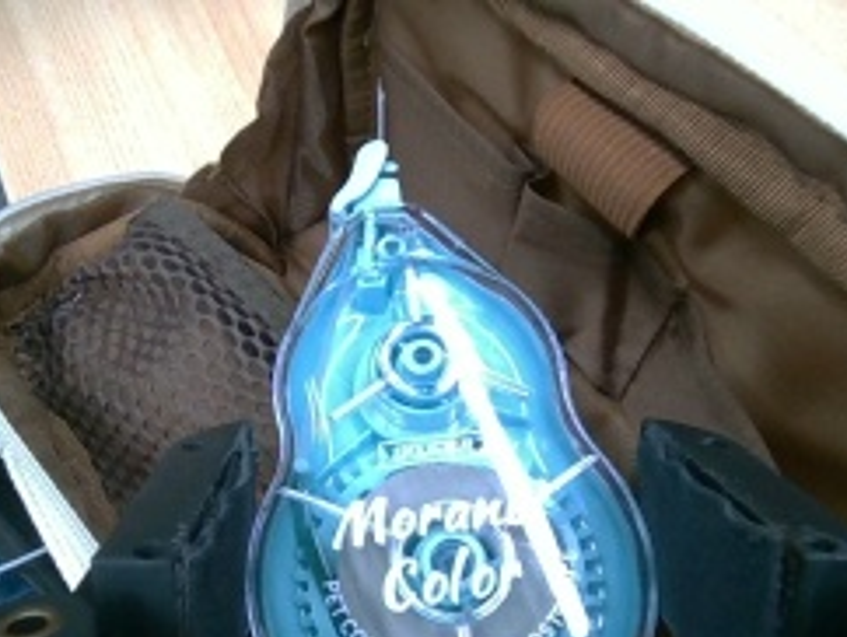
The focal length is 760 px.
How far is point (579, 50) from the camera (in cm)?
11.7
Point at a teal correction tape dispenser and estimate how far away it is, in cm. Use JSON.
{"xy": [449, 582], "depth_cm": 7.7}
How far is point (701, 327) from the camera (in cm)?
13.5
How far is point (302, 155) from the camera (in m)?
0.19
